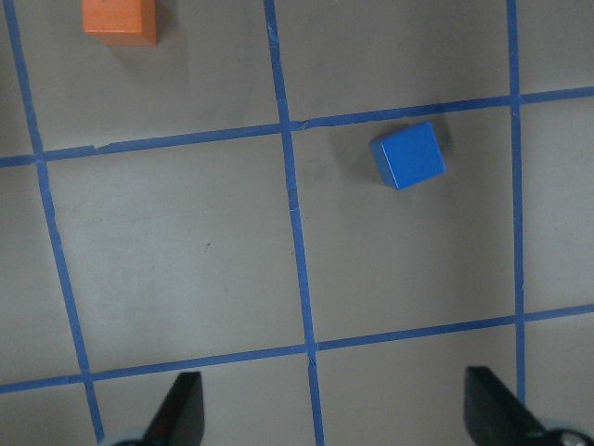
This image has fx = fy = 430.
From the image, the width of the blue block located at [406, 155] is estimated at 0.060 meters.
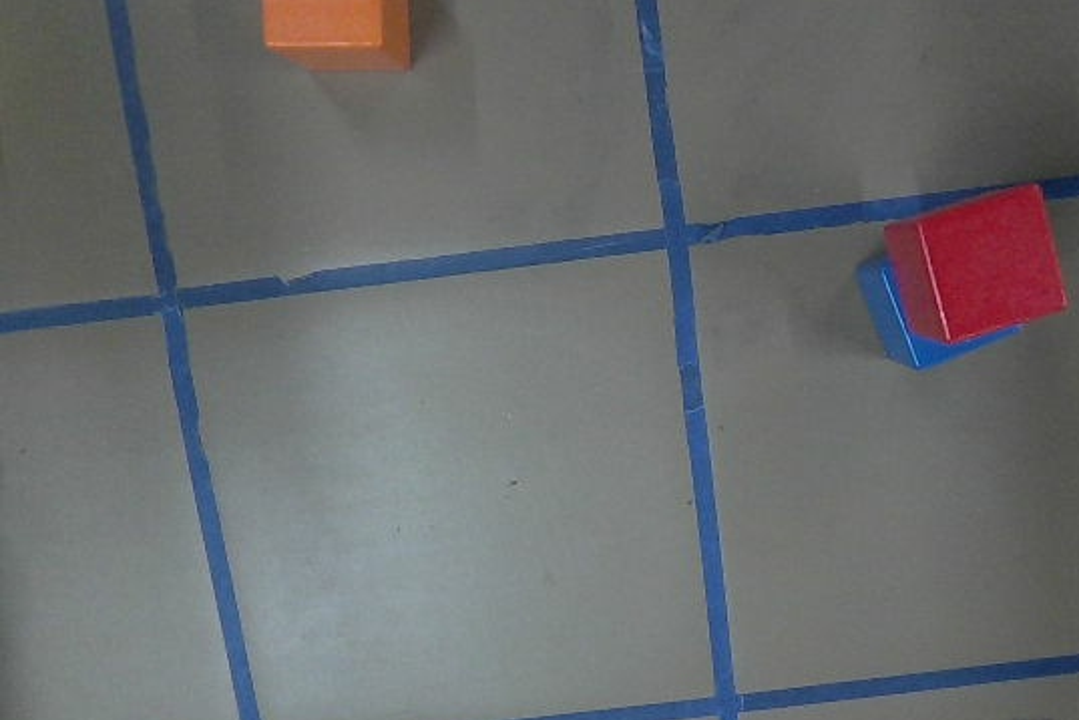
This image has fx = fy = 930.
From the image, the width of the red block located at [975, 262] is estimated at 0.059 meters.
